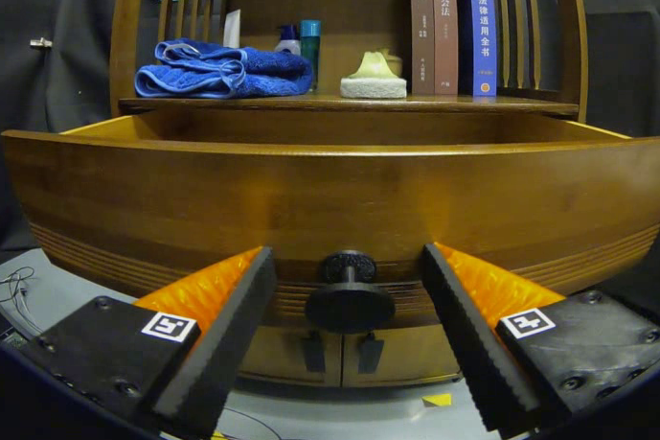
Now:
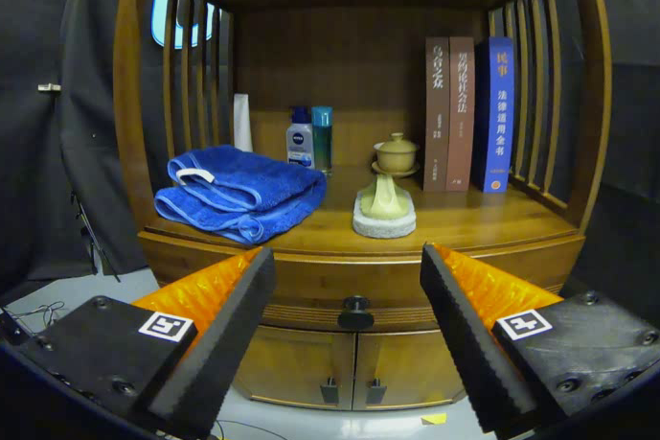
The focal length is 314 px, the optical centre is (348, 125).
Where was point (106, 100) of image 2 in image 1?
[97, 55]
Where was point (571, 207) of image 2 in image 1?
[564, 92]
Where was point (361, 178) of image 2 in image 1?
hidden
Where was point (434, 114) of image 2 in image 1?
[419, 16]
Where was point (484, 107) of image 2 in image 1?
[466, 13]
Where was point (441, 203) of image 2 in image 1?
[430, 96]
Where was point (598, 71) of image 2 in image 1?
out of view
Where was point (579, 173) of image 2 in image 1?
[564, 49]
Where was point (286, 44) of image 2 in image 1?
out of view
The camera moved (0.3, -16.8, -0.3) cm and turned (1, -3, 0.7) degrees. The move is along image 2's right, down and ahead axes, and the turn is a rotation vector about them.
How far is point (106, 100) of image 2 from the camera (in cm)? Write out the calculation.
Same point in image 1: (97, 55)
Lens distortion: too large to triangulate
Depth by eye ≈ 94.1 cm
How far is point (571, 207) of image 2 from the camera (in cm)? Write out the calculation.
Same point in image 1: (564, 92)
Lens distortion: too large to triangulate
Depth by eye ≈ 30.2 cm
